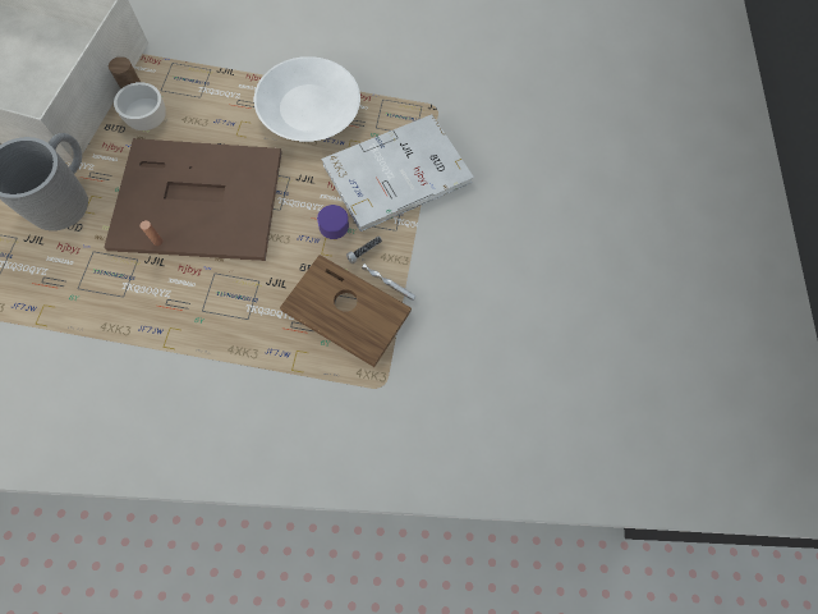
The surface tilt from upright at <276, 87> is 56 degrees.
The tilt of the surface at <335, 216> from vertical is 90 degrees.
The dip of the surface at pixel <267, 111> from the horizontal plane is 36 degrees.
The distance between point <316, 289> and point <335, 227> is 9 centimetres.
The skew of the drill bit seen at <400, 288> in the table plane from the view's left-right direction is 33 degrees.
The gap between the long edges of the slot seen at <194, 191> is 3 centimetres.
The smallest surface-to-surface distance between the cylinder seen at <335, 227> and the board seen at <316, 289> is 3 centimetres.
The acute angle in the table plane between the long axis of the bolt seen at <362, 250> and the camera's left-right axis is 38 degrees.
